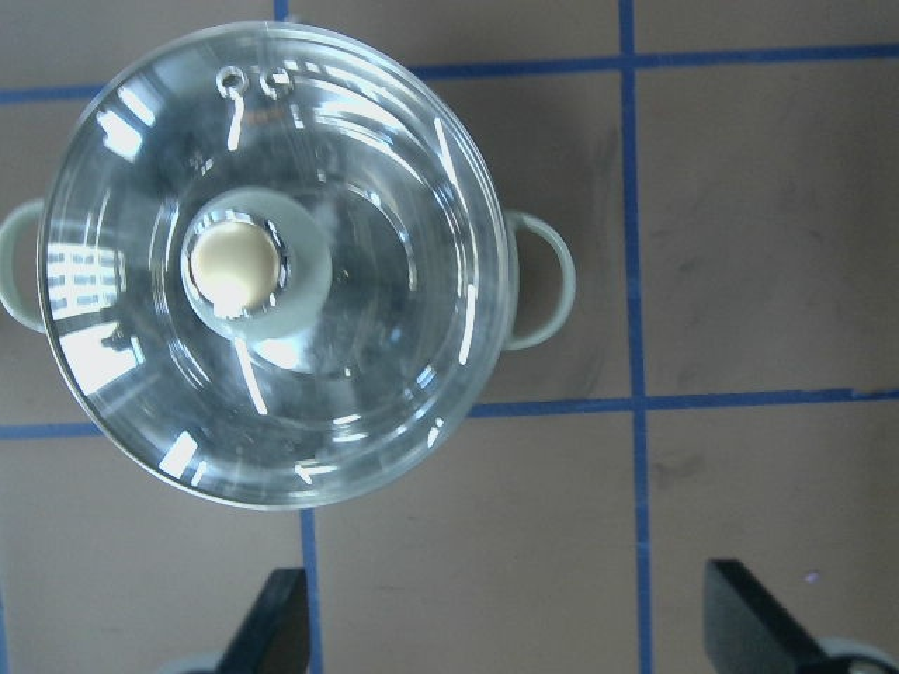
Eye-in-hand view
Depth-wise, along the approach, the lid lies in front of the fingers by 14.4 cm.
Laterally, the lid lies away from the gripper tips by 9.3 cm to the left.
In the gripper's frame, the lid sits relative to its pointing line, up or down, at 8.4 cm up.
